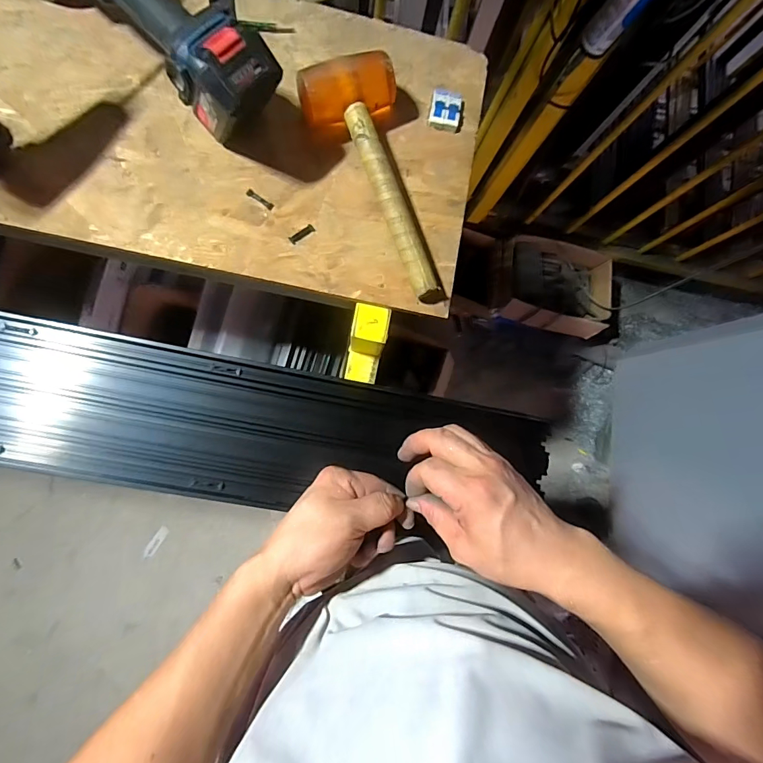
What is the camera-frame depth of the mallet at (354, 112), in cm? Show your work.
Opposite edges: (364, 52), (424, 304)
Actual size across the line of sight ≈ 30.0 cm
Apparent size = √((424 − 364)² + (304 − 52)²) = 259 px
Focal length ≈ 400 px
Depth = focal length × actual size ÷ apparent size = 400 × 30.0 ÷ 259 = 46.3 cm
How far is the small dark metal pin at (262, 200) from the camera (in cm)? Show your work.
Opposite edges: (246, 191), (273, 209)
Actual size across the line of sight ≈ 3.8 cm
Apparent size = √((273 − 246)² + (209 − 191)²) = 32 px
Depth = focal length × actual size ÷ apparent size = 400 × 3.8 ÷ 32 = 47.5 cm
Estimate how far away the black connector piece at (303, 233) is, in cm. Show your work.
Opposite edges: (290, 242), (314, 226)
Actual size across the line of sight ≈ 3.4 cm
Apparent size = √((314 − 290)² + (242 − 226)²) = 29 px
Depth = focal length × actual size ÷ apparent size = 400 × 3.4 ÷ 29 = 46.9 cm
